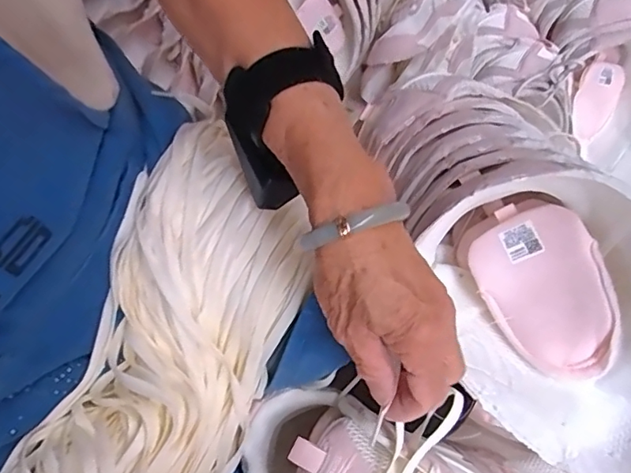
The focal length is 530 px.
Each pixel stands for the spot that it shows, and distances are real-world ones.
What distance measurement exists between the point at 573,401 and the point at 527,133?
7.79 inches

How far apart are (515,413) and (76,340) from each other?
286mm

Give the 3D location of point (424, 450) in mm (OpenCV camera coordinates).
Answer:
(70, 135, 319)

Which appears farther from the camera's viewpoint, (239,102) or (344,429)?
(344,429)

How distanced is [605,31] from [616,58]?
7.5 cm

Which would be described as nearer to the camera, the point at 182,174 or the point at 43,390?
the point at 43,390

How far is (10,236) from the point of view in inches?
11.13

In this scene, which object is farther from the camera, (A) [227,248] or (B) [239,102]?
(A) [227,248]

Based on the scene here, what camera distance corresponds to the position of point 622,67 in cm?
74.9

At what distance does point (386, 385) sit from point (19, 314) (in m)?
0.206

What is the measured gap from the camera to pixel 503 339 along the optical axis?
36.3cm

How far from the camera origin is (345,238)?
264 millimetres

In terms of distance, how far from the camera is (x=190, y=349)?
0.349 m

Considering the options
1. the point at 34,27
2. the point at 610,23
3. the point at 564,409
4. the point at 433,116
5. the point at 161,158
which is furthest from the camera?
the point at 610,23

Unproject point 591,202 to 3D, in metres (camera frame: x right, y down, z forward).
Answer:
(0.185, -0.022, 0.338)

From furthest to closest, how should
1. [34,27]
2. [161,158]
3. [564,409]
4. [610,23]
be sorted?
[610,23] → [161,158] → [564,409] → [34,27]

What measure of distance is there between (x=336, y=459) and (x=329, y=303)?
11.6 cm

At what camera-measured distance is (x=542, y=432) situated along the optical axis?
1.053ft

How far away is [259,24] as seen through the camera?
0.943 feet

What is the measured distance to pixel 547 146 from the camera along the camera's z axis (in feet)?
1.193

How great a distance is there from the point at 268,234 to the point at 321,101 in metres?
0.116

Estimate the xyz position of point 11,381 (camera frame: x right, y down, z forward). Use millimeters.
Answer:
(-177, 86, 321)

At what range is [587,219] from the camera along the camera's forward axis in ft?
1.158
